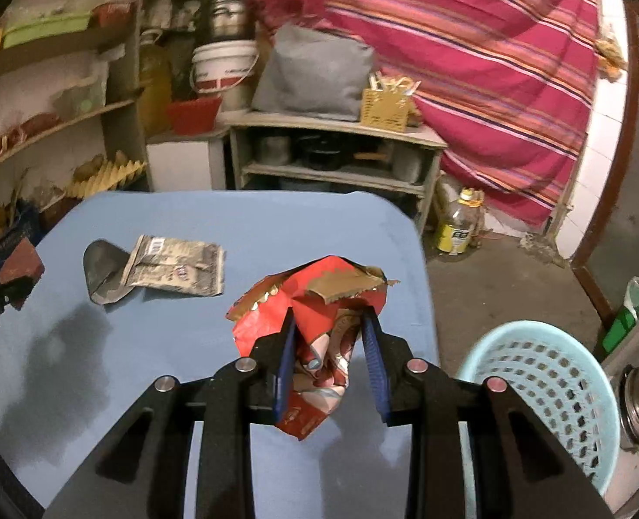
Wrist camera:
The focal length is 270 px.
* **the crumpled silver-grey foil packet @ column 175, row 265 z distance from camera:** 286 millimeters.
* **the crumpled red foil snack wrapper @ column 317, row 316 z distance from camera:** 104 millimeters.
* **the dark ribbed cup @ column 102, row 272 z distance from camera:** 237 millimeters.
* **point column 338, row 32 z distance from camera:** 858 millimeters.
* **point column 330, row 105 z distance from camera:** 828 millimeters.
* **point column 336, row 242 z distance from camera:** 365 millimeters.
